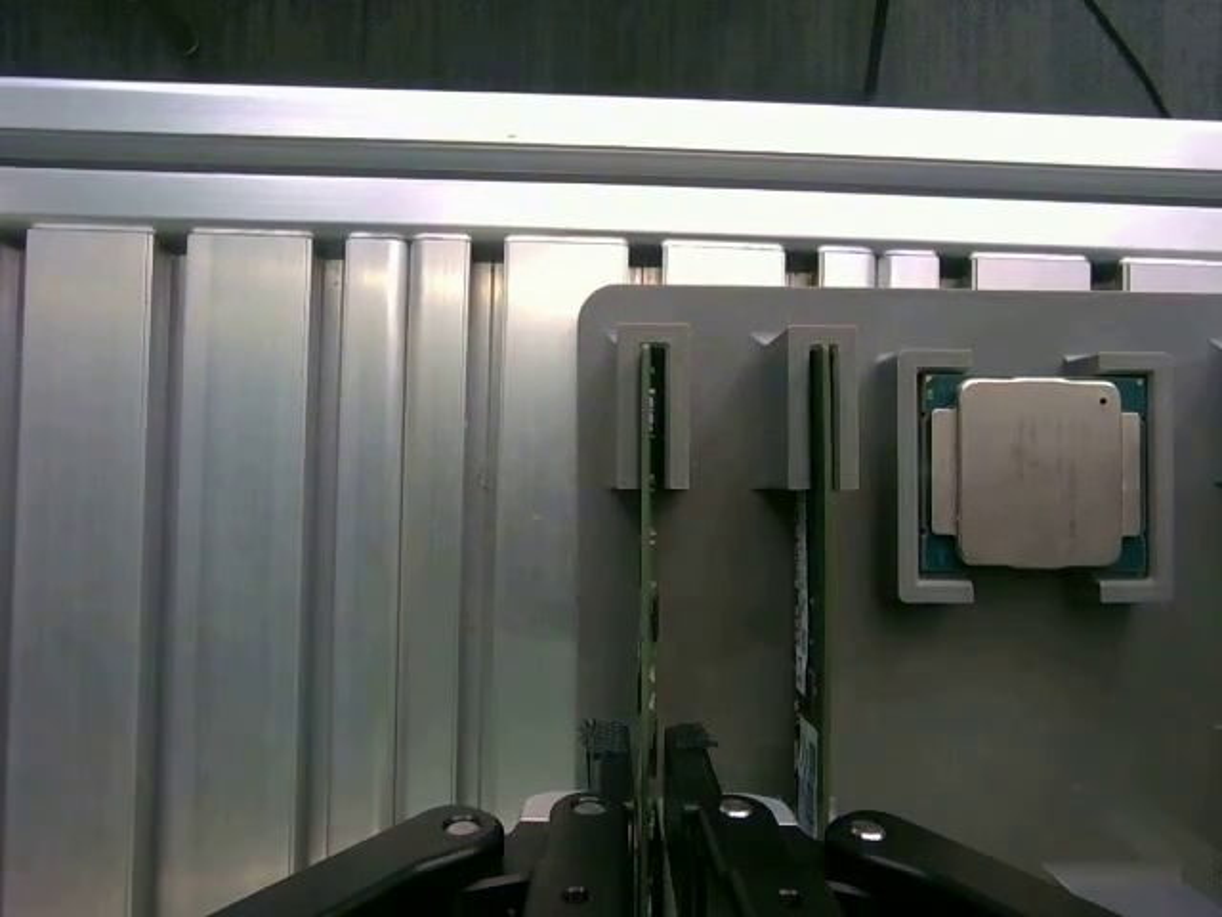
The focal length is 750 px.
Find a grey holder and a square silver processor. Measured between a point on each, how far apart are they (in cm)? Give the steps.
Grey holder: at (993, 726), depth ≈ 18.1 cm
Square silver processor: at (1035, 472), depth ≈ 16.9 cm
Gap in the image plane ≈ 6.2 cm
Depth gap = 18.1 - 16.9 = 1.2 cm
Distance = √(gap in the image plane² + depth gap²) = √(6.2² + 1.2²) = 6.3 cm
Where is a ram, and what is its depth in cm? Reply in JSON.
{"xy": [650, 537], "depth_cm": 16.3}
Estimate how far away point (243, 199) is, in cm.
18.7
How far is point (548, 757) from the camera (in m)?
0.18
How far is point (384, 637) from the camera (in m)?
0.18
